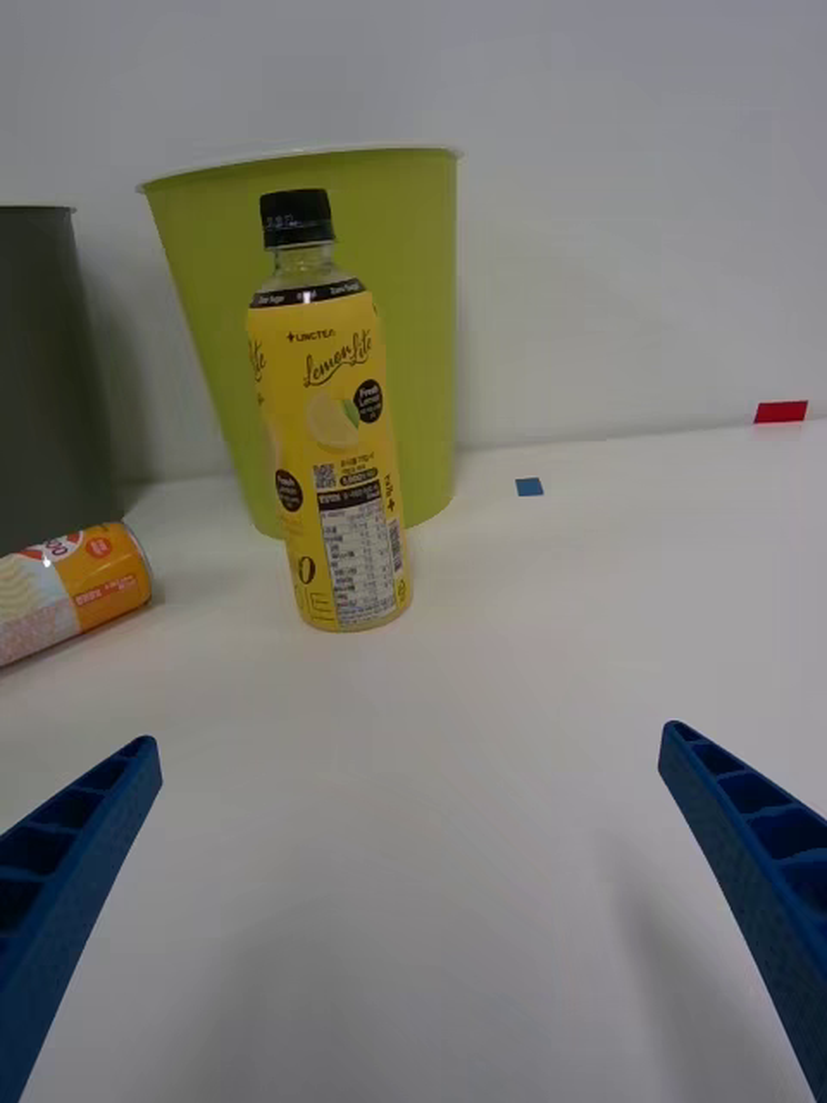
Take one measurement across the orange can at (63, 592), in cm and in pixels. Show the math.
True span ≈ 5.2 cm
Edges: (43, 544), (81, 633)
Span in pixels = √((81 - 43)² + (633 - 544)²) = 97 px
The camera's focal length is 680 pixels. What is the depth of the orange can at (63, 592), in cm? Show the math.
Depth = focal length · true span / span in pixels = 680 · 5.2 / 97 = 36.5 cm
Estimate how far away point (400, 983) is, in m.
0.185
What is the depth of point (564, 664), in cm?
31.1
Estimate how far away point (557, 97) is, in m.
0.492
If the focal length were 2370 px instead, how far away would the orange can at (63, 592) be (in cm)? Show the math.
Depth = focal length · true span / span in pixels = 2370 · 5.2 / 97 = 127.1 cm
